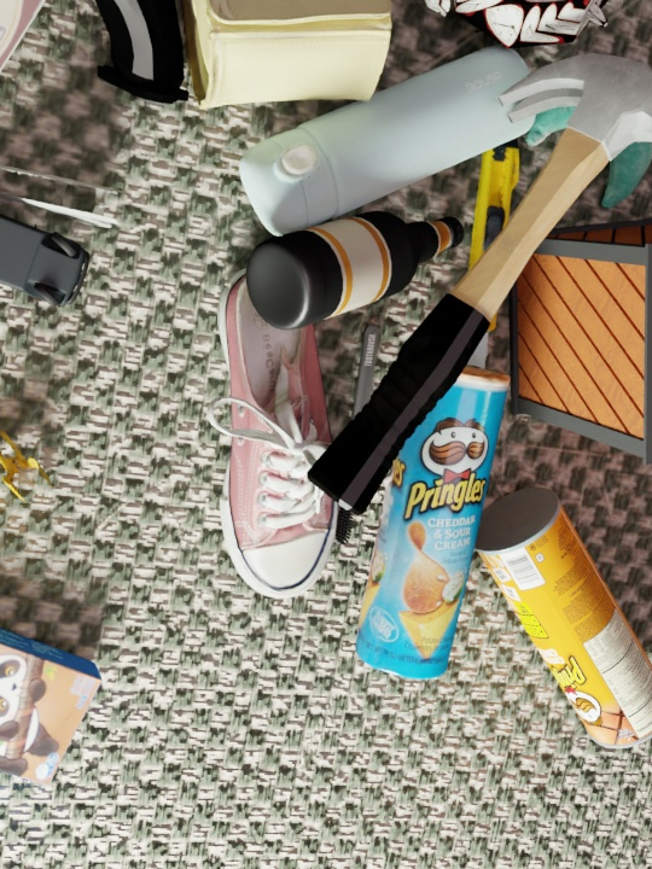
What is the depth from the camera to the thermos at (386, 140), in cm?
74.7
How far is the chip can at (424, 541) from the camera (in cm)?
81.7
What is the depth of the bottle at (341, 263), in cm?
74.8
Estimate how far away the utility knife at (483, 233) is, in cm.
82.4
